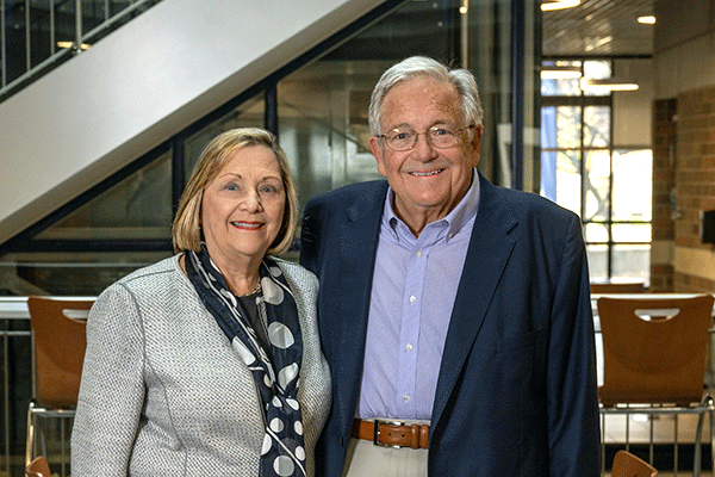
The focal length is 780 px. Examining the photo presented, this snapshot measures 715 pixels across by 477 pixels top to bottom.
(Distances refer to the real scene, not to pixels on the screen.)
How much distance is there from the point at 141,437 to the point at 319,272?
2.15ft

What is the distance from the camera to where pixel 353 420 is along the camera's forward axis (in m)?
1.82

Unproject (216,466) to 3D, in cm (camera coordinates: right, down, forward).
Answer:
(-30, 49, 166)

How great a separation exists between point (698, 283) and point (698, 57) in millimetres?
2244

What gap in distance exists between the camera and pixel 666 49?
26.8 feet

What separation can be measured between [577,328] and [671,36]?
6.90 m

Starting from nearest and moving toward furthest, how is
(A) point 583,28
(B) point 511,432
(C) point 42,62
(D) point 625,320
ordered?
(B) point 511,432 < (D) point 625,320 < (C) point 42,62 < (A) point 583,28

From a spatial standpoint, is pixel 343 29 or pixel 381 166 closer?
pixel 381 166

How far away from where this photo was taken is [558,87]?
6074mm

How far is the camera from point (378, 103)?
6.39 feet

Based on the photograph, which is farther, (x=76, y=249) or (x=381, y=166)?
(x=76, y=249)

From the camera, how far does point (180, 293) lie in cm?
176

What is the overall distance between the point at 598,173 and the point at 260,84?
3.25 m

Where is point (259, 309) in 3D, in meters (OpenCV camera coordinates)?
(-0.23, 0.17, 1.85)

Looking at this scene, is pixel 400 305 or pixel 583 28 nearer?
pixel 400 305

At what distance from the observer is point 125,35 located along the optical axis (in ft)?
14.3

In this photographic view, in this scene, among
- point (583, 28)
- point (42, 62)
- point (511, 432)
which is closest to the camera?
point (511, 432)

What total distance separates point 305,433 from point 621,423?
4.14 metres

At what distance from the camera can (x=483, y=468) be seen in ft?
5.71

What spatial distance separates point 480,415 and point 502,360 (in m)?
0.13

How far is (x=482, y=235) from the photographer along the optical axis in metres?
1.86

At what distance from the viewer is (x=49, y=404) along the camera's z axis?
348cm

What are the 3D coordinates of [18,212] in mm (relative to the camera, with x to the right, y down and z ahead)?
(-1962, -148, 4496)
